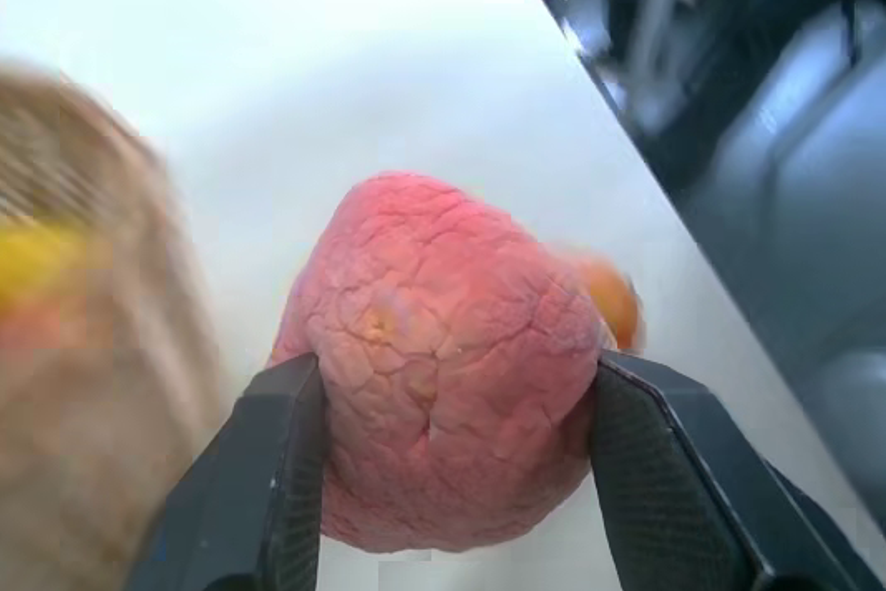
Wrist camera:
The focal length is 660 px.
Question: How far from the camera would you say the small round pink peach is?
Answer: Estimated at 8.3 cm.

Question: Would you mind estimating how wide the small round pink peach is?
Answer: About 4.8 cm, judging by the image.

